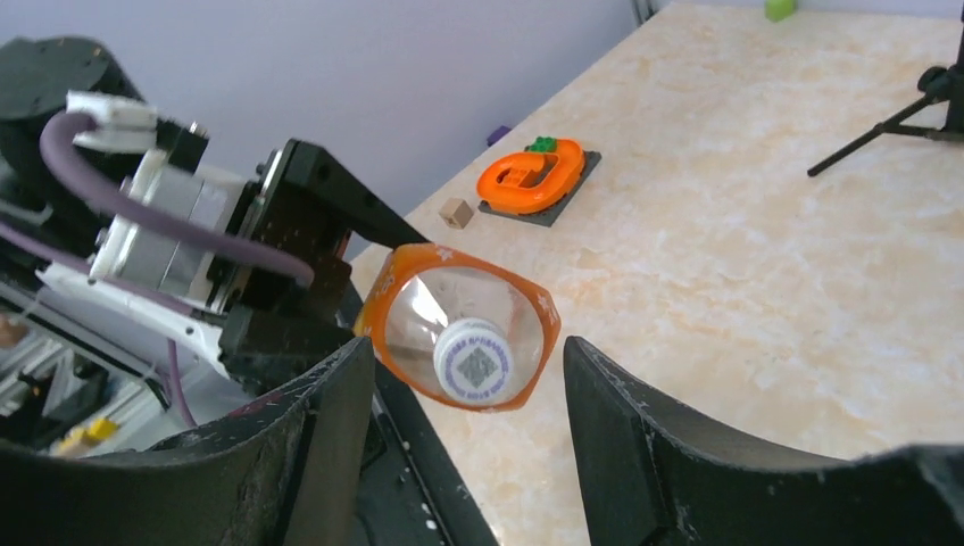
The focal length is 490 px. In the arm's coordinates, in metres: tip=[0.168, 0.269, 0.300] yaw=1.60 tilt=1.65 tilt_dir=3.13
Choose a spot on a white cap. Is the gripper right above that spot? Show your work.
White cap: pixel (473, 353)
Going straight down, the gripper lands: below the picture
Offset right in the picture ~ -0.011 m
Offset up in the picture ~ 0.016 m
Picture right, in the arm's axes = (cos(yaw), sin(yaw)) = (cos(1.60), sin(1.60)) = (-0.029, 1.000)
Picture up, in the arm's axes = (-sin(yaw), cos(yaw)) = (-1.000, -0.029)
Move = offset right * picture right + offset up * picture up = -0.011 * (-0.029, 1.000) + 0.016 * (-1.000, -0.029) = (-0.016, -0.011) m
Target = tip + move = (0.168, 0.269) + (-0.016, -0.011) = (0.152, 0.258) m
Distance to move = sqrt((-0.016)**2 + (-0.011)**2) = 0.019 m
Lined up (within 0.02 m)? 0.019 < 0.02, so yes
